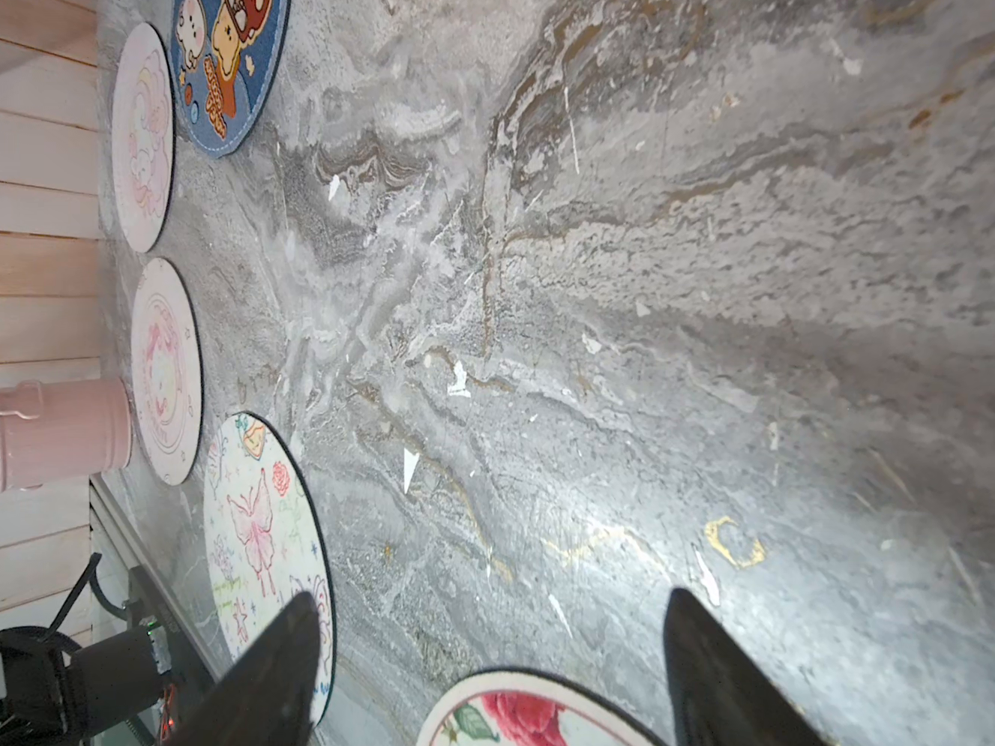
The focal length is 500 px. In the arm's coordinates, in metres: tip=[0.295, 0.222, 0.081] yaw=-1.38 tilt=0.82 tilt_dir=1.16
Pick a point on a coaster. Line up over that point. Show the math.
Coaster: at (262, 531)
Where the gripper would land: (660, 513)
Offset right in the image ≈ -0.264 m
Offset up in the image ≈ -0.077 m
Image right, in the arm's axes = (cos(yaw), sin(yaw)) = (cos(-1.38), sin(-1.38)) = (0.190, -0.982)
Image up, in the arm's axes = (-sin(yaw), cos(yaw)) = (0.982, 0.190)
Move = offset right × image right + offset up × image up = -0.264 × (0.190, -0.982) + (-0.077) × (0.982, 0.190) = (-0.126, 0.245) m
Goal = tip + move = (0.295, 0.222) + (-0.126, 0.245) = (0.169, 0.467) m
Distance to move = √((-0.126)² + 0.245²) = 0.276 m
Lined up before the move (within 0.02 m)? 0.276 ≥ 0.02, so no
